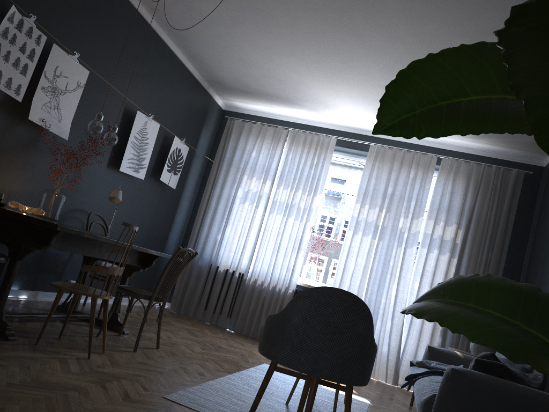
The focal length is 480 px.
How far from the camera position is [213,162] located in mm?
6603

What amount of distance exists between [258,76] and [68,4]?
2262 mm

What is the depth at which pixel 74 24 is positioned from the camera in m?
4.02

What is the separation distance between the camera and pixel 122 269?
10.1 ft

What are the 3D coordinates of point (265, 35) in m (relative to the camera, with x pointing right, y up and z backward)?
(-0.09, 1.73, -4.60)

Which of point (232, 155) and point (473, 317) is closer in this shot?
point (473, 317)

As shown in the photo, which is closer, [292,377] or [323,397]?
[323,397]

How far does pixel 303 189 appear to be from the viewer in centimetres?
617

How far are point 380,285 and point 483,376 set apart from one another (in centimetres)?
328

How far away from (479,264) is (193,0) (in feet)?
13.6

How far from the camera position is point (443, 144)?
6.02 meters

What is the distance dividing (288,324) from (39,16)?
10.1 feet

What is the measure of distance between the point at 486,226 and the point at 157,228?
13.0 feet

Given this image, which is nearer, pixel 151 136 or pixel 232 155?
pixel 151 136

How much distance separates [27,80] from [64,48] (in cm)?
55

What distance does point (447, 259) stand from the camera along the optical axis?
559cm

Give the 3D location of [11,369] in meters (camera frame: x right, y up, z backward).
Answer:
(-1.27, -0.75, -2.30)

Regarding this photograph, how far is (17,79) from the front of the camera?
352cm

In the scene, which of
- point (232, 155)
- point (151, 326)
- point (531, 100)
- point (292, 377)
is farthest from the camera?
point (232, 155)

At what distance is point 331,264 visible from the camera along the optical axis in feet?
20.7

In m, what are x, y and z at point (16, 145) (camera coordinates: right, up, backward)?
(-2.04, 0.54, -3.76)

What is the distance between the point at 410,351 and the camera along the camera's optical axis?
5.48 metres

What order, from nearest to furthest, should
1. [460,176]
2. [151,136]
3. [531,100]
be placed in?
[531,100]
[151,136]
[460,176]
